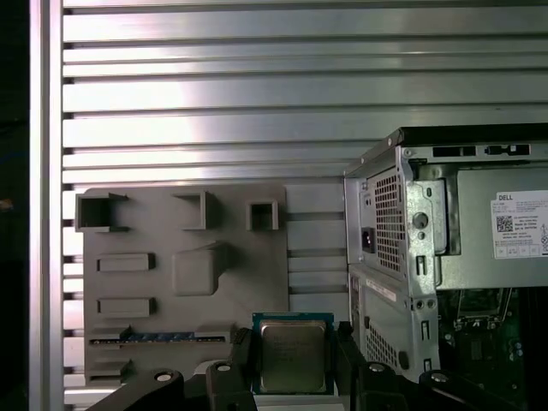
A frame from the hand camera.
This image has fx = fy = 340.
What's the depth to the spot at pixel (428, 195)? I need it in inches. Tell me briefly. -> Looks like 8.0 inches.
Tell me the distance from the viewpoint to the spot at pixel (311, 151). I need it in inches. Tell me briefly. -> Roughly 14.8 inches.
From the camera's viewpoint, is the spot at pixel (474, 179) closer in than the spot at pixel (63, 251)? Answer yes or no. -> yes
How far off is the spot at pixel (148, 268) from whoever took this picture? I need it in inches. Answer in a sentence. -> It's 13.9 inches away.
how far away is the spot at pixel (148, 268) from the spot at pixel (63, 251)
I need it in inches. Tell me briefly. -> 4.1 inches or so.
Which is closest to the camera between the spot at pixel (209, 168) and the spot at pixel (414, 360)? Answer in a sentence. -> The spot at pixel (414, 360) is closer to the camera.
